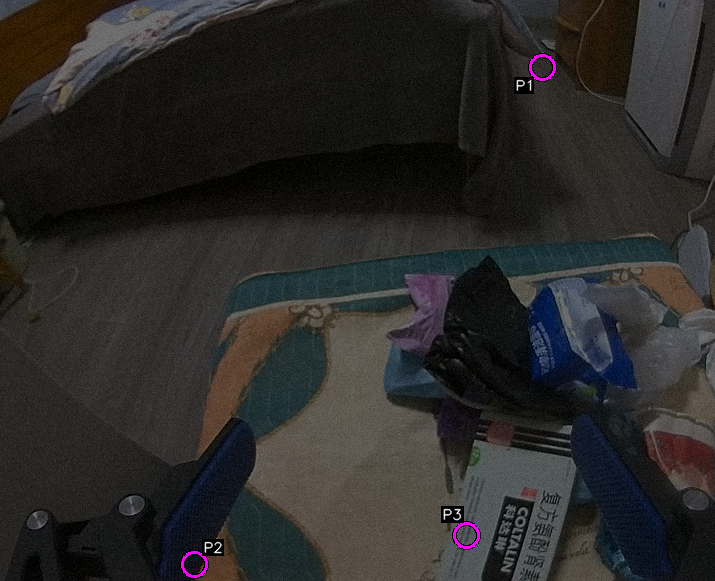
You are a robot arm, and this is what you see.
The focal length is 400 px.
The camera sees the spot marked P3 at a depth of 0.209m.
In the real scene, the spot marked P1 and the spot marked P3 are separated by 1.995m, point to point.
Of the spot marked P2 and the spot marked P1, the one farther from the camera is the spot marked P1.
